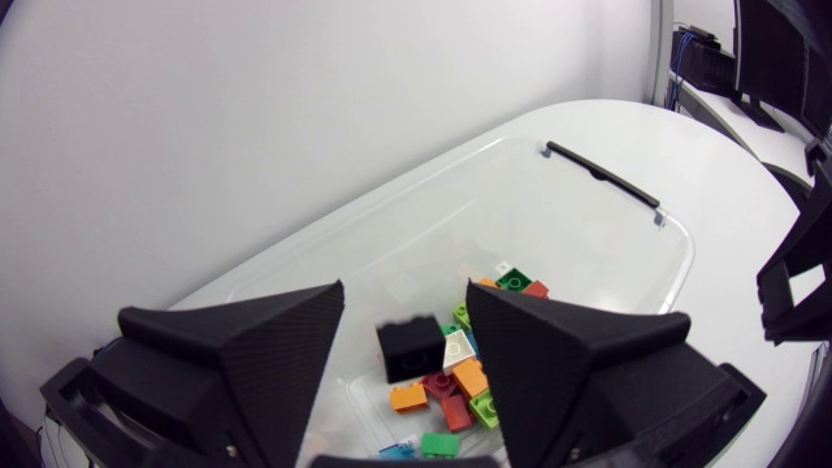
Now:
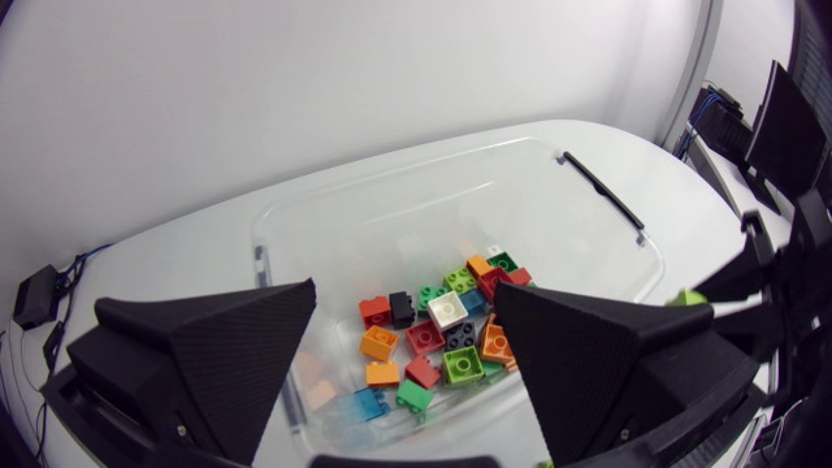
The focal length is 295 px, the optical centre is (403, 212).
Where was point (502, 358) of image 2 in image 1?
hidden
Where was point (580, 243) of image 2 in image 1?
[592, 239]
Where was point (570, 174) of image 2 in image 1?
[560, 166]
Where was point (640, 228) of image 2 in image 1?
[655, 206]
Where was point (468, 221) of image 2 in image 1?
[462, 247]
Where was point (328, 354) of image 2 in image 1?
[343, 421]
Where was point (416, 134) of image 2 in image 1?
[397, 164]
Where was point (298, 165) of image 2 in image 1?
[284, 224]
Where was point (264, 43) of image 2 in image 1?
[216, 110]
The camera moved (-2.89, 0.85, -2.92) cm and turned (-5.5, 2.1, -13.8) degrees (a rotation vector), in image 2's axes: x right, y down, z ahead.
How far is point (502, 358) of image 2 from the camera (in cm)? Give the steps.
Same point in image 1: hidden, so can't triangulate
Depth by eye ≈ 24.7 cm
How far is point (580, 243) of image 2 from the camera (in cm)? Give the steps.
Same point in image 1: (592, 239)
Lens distortion: too large to triangulate
Depth by eye ≈ 25.2 cm
